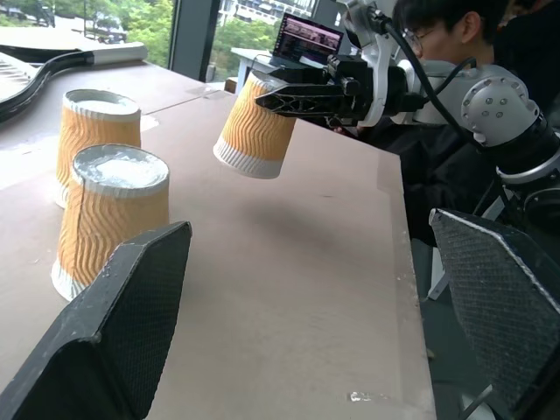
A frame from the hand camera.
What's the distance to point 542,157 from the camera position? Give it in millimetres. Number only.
326
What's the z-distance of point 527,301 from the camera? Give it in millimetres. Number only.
63
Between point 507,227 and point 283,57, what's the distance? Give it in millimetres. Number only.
1506
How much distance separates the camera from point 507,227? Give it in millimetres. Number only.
78
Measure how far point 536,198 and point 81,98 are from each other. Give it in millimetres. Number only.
418
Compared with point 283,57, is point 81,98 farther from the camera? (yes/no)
No.
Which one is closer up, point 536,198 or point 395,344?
point 395,344
